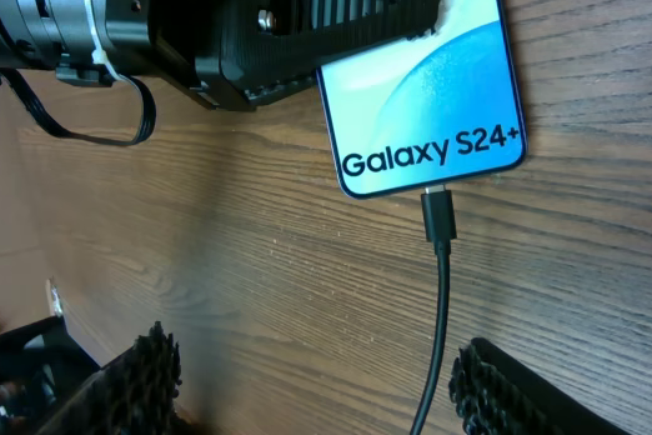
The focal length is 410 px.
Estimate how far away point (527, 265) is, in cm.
18.2
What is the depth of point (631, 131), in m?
0.146
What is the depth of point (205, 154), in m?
0.337
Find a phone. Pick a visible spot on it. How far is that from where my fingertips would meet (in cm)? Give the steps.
Where the fingertips would meet: at (326, 357), depth: about 9.5 cm
Phone: at (421, 96), depth: about 15.7 cm
Forward = object depth - fingertip depth = 15.7 - 9.5 = 6.2 cm
Right of the fingertips: about 3.6 cm
Down from the fingertips: about -7.8 cm
Straight-line distance = sqrt(forward^2 + right^2 + down^2) = sqrt(6.2^2 + 3.6^2 + (-7.8)^2) = 10.6 cm
